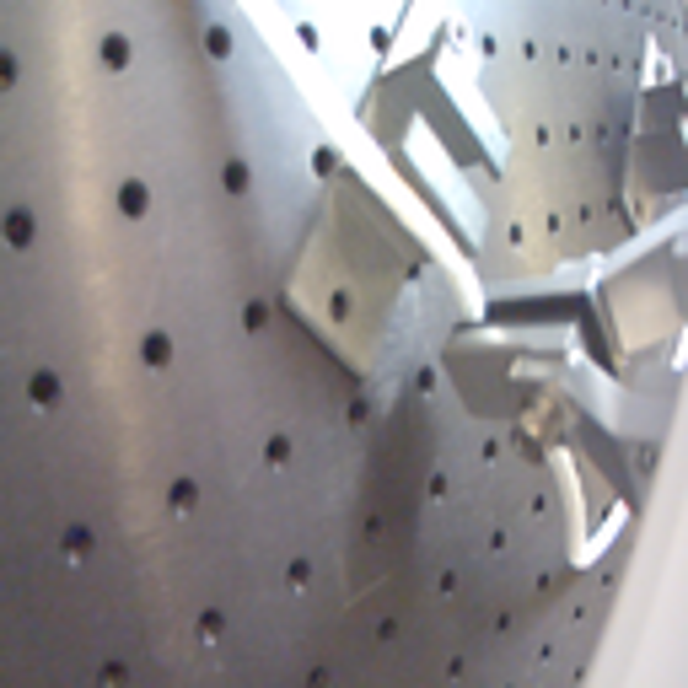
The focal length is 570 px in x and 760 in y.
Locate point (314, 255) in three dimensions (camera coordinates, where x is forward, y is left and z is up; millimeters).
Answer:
(131, 8, 16)

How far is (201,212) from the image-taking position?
4.63 inches

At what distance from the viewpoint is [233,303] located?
12.2 centimetres

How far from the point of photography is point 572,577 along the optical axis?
0.685 ft

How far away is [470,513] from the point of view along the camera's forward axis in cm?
17.0

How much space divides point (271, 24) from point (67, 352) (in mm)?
66

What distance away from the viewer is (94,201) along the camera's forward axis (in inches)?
4.07

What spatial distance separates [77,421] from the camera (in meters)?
0.102

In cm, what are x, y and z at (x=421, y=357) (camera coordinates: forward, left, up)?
(15.6, -2.0, -0.2)

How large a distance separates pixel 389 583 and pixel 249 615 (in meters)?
0.043

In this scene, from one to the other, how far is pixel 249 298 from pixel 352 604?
66 mm

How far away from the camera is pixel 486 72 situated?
0.566ft

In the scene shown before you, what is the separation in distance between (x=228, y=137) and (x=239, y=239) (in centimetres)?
1.8

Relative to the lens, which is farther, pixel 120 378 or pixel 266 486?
pixel 266 486

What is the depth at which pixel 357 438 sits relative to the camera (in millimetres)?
143

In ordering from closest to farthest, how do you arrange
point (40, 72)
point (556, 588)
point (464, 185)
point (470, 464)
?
point (40, 72) → point (464, 185) → point (470, 464) → point (556, 588)

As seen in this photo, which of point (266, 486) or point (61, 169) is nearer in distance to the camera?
point (61, 169)

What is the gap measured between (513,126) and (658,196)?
4.78 inches

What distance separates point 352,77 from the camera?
141 millimetres

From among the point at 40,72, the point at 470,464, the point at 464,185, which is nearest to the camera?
the point at 40,72

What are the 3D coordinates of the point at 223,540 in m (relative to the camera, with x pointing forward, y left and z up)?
(0.121, 0.028, -0.032)

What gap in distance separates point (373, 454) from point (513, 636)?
86 mm

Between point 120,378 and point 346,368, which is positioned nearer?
point 120,378
